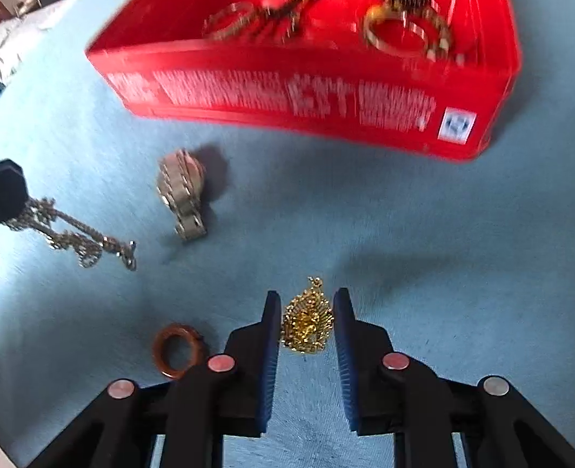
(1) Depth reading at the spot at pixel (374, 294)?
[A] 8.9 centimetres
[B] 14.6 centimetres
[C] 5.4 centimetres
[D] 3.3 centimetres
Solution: B
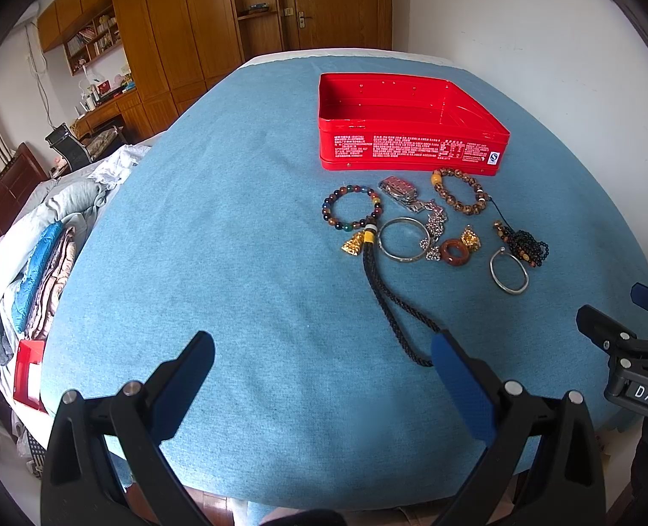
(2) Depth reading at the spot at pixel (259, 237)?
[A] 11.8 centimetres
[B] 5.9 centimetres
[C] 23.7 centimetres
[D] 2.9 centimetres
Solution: C
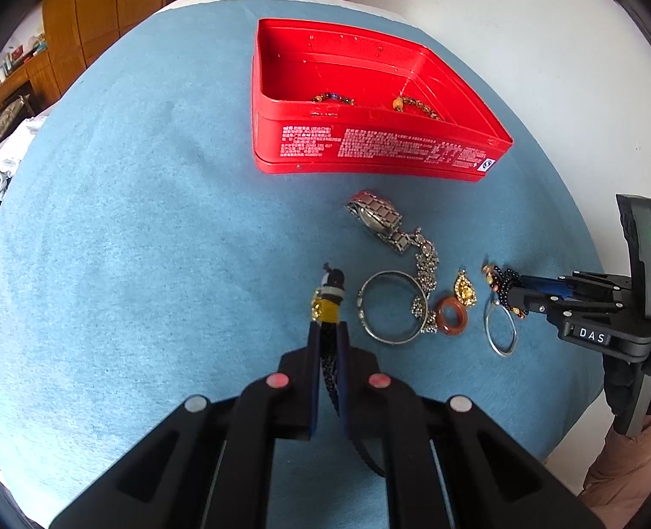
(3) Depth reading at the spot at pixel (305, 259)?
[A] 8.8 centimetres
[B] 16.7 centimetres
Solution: B
